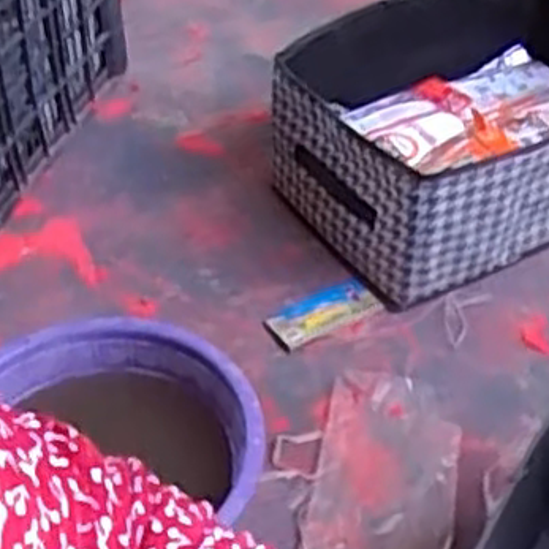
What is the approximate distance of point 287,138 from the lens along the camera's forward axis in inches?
49.46

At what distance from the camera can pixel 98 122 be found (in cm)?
149.3

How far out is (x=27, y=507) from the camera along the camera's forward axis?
0.274 metres

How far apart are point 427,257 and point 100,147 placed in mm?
557

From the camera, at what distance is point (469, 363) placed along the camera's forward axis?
111.2 cm

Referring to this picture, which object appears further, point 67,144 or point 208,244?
point 67,144

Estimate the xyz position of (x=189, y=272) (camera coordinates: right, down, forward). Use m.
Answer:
(-0.101, -0.002, 1.234)

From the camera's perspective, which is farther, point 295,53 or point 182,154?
point 182,154

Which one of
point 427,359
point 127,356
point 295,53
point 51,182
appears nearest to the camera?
point 127,356

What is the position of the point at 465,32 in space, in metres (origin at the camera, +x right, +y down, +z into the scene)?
(0.249, -0.316, 1.374)

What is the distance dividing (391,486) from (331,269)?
11.89 inches

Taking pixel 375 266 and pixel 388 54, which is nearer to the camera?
pixel 375 266

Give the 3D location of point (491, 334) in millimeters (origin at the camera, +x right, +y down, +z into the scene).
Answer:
(230, 63, 1145)

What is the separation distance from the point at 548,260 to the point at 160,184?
0.504 meters

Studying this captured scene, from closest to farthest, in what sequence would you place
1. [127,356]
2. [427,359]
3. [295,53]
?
[127,356], [427,359], [295,53]

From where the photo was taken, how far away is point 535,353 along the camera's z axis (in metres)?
1.131

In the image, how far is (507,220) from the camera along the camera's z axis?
3.711 ft

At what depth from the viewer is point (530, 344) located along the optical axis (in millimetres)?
1141

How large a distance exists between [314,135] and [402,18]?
0.230m

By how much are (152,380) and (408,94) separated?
0.585 m

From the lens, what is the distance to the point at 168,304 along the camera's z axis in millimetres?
1206

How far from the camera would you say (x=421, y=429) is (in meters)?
1.045

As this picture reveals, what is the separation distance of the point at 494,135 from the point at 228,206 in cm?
34.4
